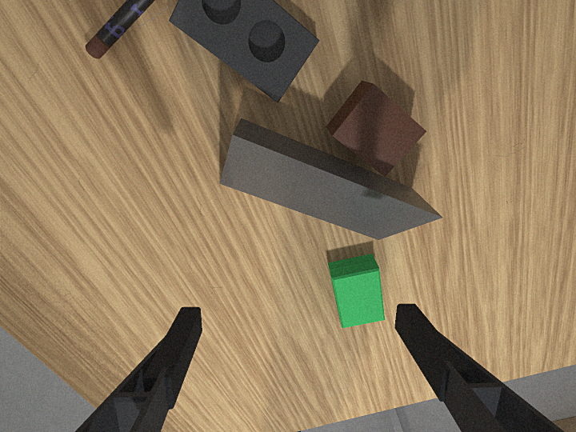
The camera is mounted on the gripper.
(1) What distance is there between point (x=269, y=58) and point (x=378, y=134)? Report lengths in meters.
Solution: approximately 0.070 m
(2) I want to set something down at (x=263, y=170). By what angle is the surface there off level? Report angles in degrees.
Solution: approximately 44°
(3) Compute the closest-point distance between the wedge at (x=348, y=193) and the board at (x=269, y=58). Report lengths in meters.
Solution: approximately 0.017 m
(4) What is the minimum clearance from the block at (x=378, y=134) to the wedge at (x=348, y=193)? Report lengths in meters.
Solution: approximately 0.005 m
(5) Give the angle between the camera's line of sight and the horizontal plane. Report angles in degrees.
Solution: approximately 62°
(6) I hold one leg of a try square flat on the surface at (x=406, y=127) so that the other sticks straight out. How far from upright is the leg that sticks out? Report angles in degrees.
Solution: approximately 0°
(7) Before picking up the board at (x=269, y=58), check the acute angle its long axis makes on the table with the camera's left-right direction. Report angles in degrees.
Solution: approximately 36°
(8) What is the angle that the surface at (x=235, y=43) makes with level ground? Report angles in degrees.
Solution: approximately 0°
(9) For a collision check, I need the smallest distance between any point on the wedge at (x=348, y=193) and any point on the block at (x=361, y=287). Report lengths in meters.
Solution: approximately 0.011 m
